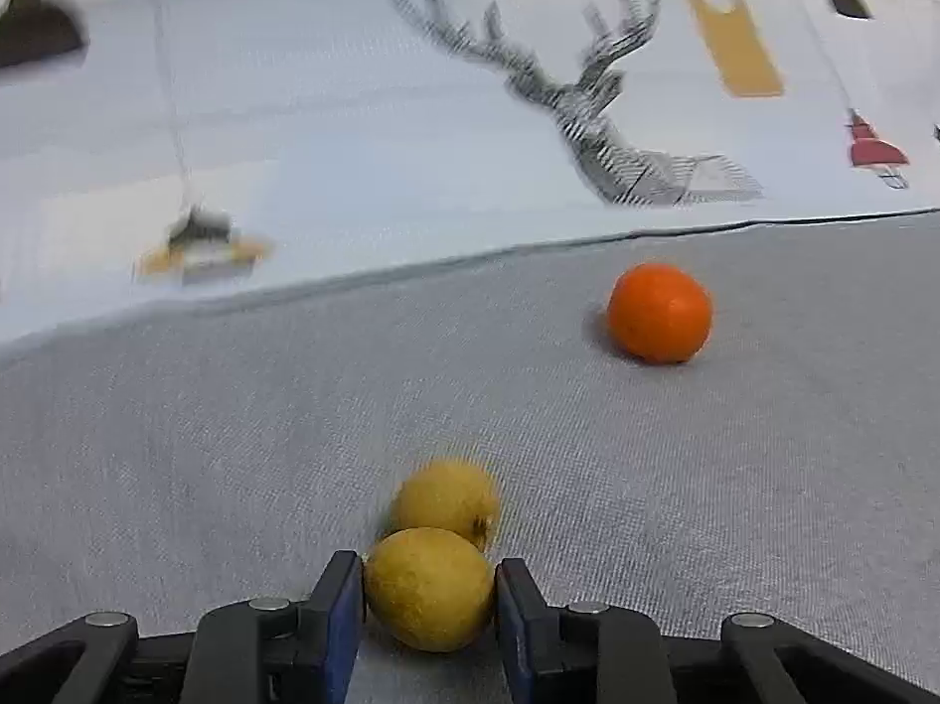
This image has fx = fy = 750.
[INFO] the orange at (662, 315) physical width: 4 cm
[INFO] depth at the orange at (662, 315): 25 cm
